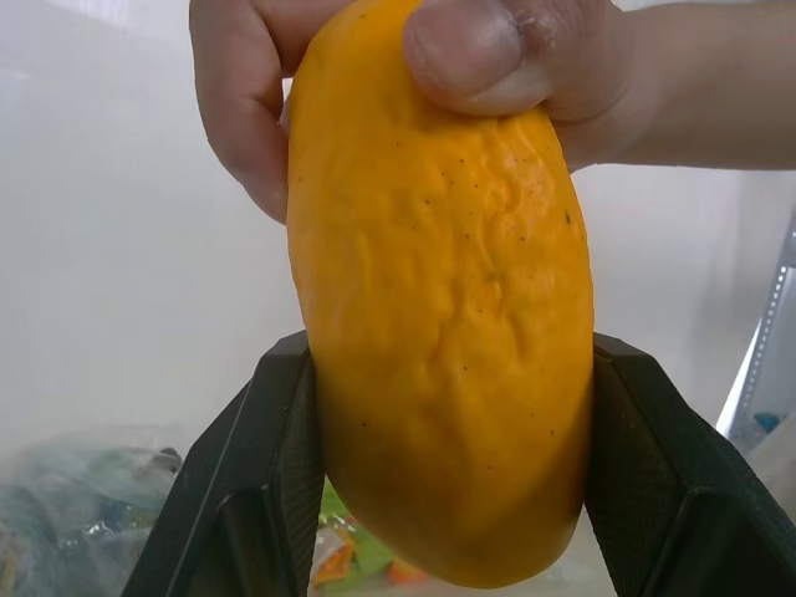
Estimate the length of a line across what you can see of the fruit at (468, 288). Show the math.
Actual size ~ 4.6 cm
Endpoints: (301, 309), (590, 274)
Size in the image = sqrt((590 - 301)**2 + (309 - 274)**2) = 291 px
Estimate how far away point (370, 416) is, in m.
0.073
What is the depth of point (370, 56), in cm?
7.4
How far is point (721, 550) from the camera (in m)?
0.059
